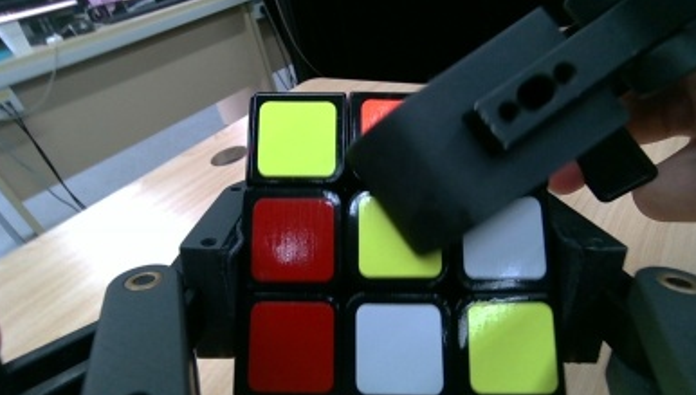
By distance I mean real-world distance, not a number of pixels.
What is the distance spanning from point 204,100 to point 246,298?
5.983 feet

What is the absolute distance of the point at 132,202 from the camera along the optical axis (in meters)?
0.443

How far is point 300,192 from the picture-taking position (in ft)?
0.249

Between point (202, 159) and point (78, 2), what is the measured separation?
1.646 m

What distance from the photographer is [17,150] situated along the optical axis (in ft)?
4.099

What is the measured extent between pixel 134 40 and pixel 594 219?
63.91 inches

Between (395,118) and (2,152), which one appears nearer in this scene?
(395,118)

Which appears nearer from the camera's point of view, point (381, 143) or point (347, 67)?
point (381, 143)

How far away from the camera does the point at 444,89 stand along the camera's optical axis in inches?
2.47

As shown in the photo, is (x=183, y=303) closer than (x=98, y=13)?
Yes

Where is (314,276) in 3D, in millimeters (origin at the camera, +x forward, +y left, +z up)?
(75, 6, -15)

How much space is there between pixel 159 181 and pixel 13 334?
21.7cm

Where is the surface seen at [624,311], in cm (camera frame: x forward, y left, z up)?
(6.8, -4.8, -2.0)

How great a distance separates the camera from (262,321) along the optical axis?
0.245ft

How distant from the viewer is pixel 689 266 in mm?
236

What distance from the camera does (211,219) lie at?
0.083m

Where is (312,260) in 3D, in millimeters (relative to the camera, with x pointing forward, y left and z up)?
(75, 7, -12)

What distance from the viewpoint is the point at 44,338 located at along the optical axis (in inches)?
11.47

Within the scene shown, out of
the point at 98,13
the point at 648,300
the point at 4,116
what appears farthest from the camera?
the point at 98,13

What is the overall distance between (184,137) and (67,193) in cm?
88.6

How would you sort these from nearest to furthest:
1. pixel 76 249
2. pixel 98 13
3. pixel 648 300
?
1. pixel 648 300
2. pixel 76 249
3. pixel 98 13

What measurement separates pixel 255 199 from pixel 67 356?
0.041m

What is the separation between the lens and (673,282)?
2.63 inches
